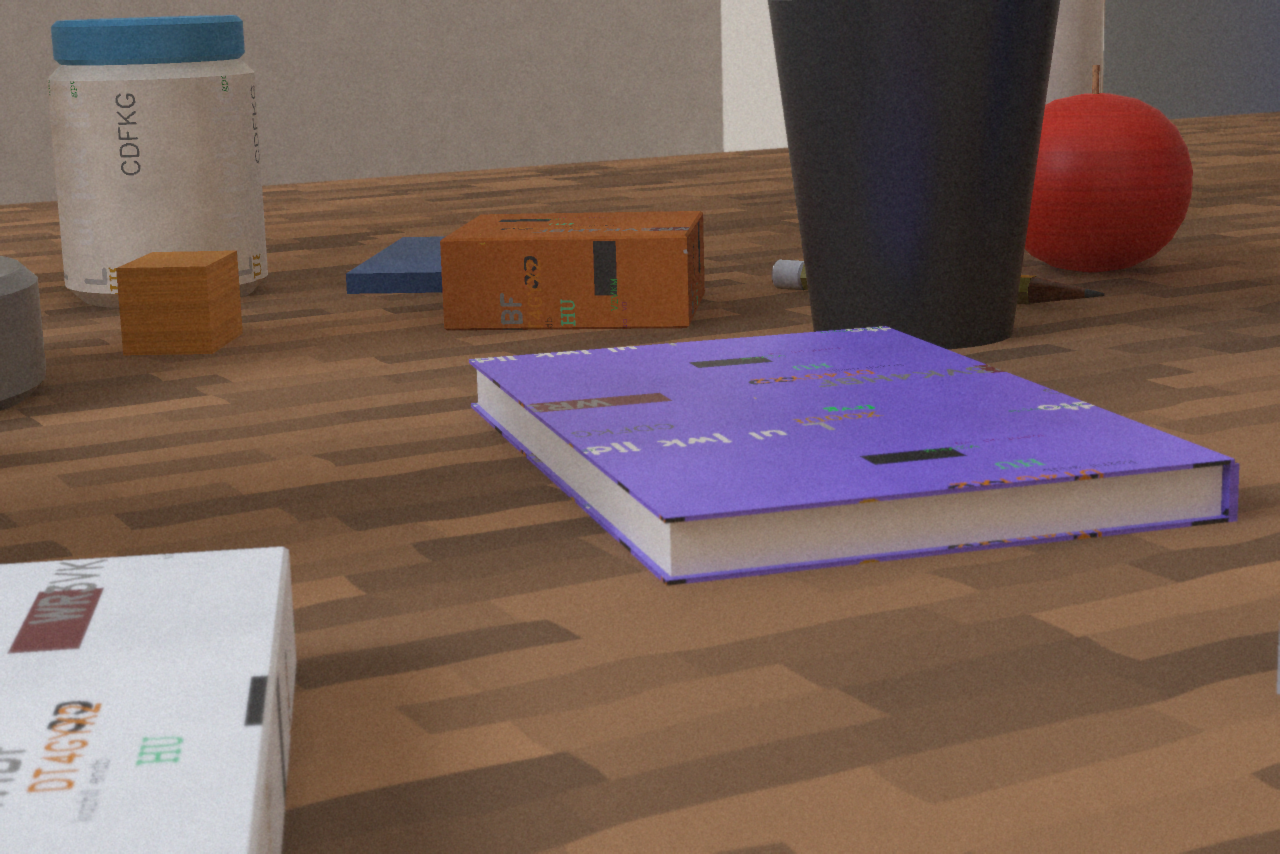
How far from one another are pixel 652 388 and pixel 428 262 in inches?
11.32

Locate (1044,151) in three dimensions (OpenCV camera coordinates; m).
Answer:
(0.140, -0.096, 0.705)

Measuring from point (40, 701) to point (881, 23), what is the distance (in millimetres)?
366

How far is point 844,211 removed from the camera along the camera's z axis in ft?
1.917

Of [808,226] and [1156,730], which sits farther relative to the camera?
[808,226]

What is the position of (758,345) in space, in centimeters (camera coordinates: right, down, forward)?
(3.1, -2.1, 53.4)

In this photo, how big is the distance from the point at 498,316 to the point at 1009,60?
7.06 inches

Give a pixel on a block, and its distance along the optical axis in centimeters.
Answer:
[179, 302], 61.4 centimeters

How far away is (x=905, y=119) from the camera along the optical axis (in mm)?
567

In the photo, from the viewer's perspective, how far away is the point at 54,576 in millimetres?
312

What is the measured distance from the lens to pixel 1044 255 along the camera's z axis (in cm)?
72.2

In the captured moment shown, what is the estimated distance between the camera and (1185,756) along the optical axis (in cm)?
28.2

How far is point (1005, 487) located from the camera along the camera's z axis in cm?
38.3

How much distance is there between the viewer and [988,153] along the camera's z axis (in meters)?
0.574

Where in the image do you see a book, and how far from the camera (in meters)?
(835, 453), 0.411 meters

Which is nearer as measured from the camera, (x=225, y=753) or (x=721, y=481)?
(x=225, y=753)

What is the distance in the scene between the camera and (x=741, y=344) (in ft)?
1.758

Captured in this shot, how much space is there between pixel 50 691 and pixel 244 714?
0.029 meters

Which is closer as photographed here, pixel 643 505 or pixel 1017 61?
pixel 643 505
